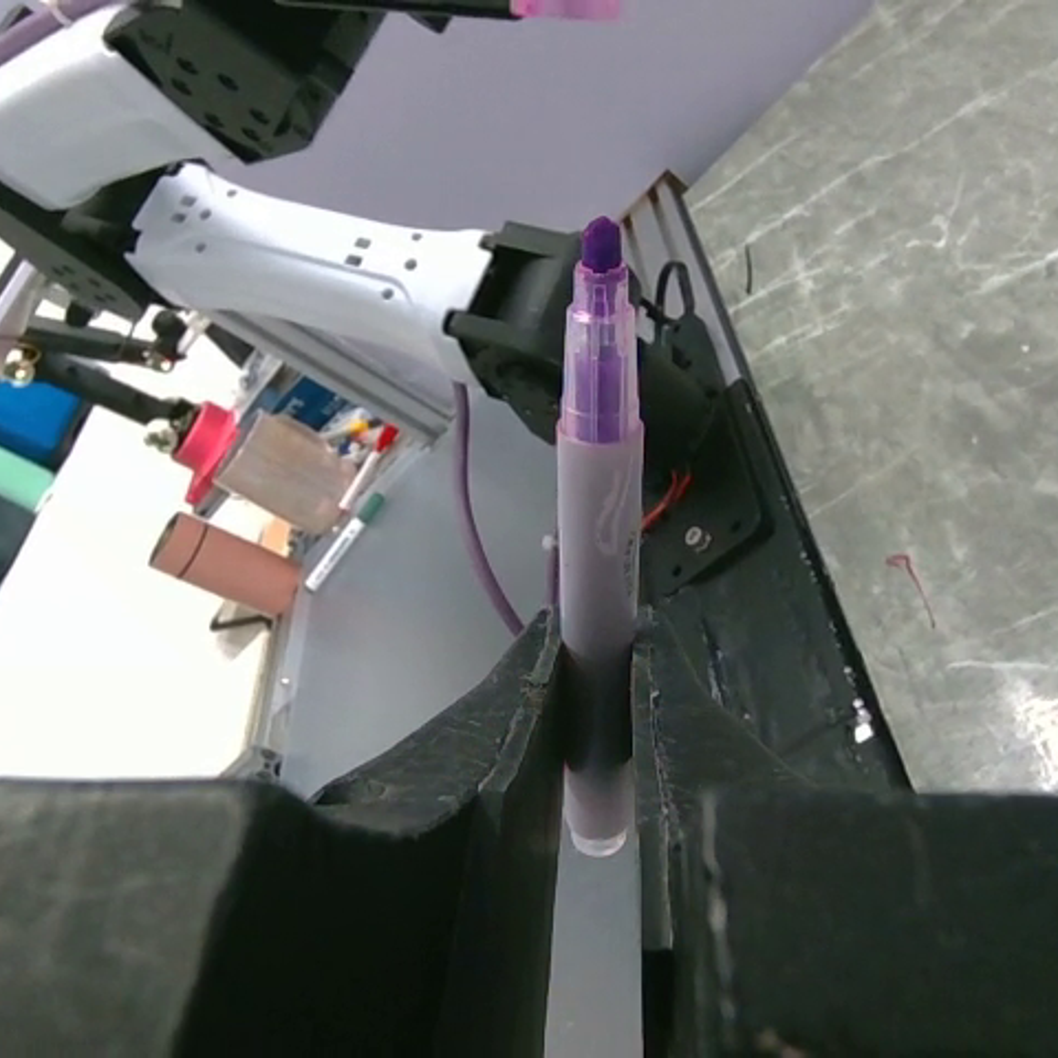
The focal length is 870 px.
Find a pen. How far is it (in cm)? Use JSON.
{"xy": [598, 430], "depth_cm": 10.6}
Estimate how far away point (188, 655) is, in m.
2.485
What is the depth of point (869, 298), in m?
0.444
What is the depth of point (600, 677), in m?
0.123
